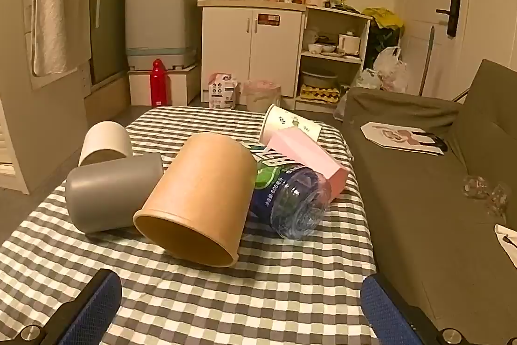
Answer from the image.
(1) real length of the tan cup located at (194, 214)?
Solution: around 114 millimetres
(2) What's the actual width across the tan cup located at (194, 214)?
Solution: around 76 millimetres
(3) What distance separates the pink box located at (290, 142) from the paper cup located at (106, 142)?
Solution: around 218 millimetres
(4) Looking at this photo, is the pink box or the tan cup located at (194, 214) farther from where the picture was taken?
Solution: the pink box
